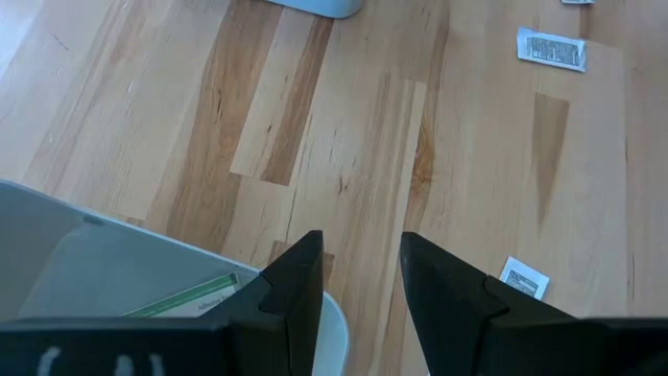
forward reach from fingertips to the green-white strip located at (x=188, y=298)	8.5 centimetres.
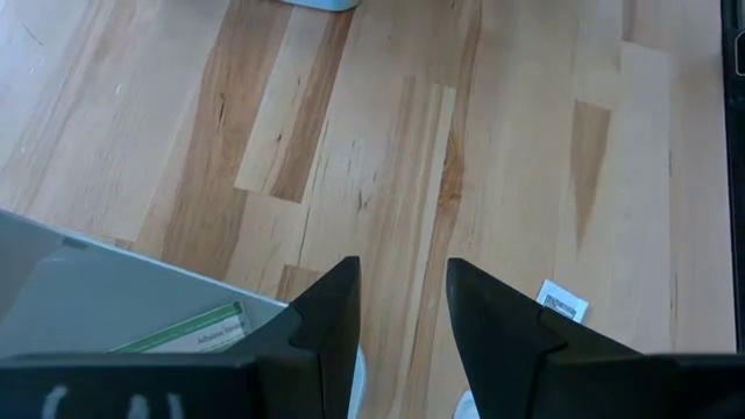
forward reach from fingertips to the green-white strip located at (x=190, y=328)	8.0 centimetres.
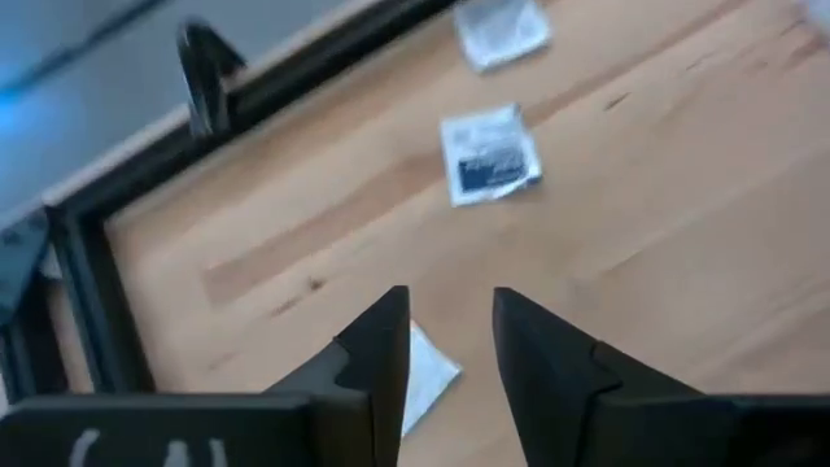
forward reach from fingertips to the white wrapper located at (x=427, y=378)	8.7 centimetres.
